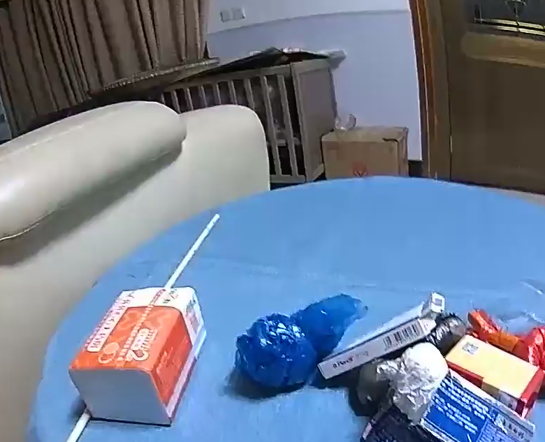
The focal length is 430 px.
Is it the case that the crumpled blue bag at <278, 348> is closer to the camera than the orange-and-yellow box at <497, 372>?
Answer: No.
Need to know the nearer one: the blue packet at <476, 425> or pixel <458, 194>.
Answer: blue packet at <476, 425>
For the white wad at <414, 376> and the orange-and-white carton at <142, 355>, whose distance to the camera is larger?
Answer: orange-and-white carton
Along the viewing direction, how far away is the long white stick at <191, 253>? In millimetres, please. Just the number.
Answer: 682
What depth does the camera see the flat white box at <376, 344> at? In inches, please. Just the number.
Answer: 13.6
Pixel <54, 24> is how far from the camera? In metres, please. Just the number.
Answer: 3.172
